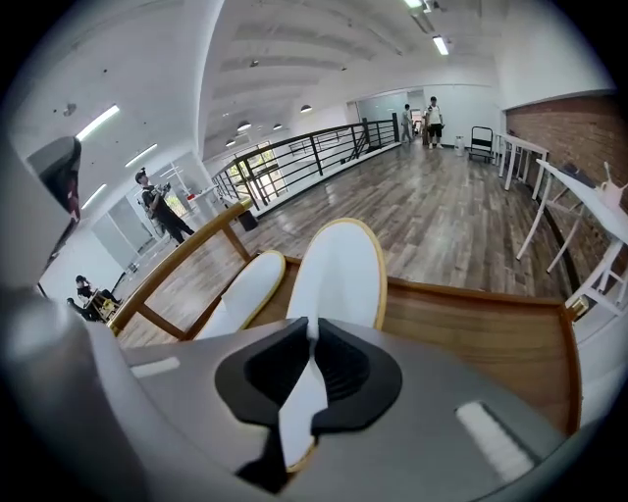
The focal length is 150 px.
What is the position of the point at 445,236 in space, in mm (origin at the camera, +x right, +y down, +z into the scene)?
(1130, -71, 1018)

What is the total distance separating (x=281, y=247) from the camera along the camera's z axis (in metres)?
1.571

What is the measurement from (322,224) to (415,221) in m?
0.987

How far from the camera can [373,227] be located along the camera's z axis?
1380 millimetres

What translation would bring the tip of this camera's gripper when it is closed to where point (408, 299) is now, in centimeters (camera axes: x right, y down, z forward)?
(14.1, 2.4, 7.5)

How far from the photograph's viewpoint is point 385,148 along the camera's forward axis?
13.488ft

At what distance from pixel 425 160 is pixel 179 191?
25.108 ft

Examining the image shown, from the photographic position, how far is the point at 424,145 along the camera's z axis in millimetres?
3962

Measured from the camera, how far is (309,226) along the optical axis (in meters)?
1.725

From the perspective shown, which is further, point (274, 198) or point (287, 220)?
point (274, 198)

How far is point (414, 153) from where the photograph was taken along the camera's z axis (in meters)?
3.269

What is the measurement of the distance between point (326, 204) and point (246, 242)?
48.10 inches

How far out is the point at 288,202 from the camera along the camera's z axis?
2.546 m

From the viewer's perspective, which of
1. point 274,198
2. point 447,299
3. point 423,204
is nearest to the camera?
point 447,299

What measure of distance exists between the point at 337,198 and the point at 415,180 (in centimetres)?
129.5

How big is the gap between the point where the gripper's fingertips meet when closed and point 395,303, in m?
0.148

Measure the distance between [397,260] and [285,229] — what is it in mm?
1317

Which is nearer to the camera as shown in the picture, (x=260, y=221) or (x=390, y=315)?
(x=390, y=315)

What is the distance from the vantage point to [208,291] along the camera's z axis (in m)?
1.365

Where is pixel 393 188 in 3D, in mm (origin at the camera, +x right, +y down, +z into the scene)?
(1157, -814, 1909)

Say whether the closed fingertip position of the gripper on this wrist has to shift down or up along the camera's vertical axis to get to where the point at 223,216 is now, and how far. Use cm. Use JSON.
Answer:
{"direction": "up", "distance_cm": 11.5}

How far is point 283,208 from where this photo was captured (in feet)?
7.952

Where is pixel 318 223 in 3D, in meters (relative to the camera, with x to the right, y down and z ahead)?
(0.057, -0.262, 1.733)

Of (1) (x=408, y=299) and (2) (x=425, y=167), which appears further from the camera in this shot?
(2) (x=425, y=167)

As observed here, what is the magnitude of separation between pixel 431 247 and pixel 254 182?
2452 millimetres

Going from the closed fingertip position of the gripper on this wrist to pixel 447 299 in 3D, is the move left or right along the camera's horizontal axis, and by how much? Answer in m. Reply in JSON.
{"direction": "right", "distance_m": 0.195}

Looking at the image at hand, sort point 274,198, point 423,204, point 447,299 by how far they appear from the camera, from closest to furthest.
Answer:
point 447,299, point 423,204, point 274,198
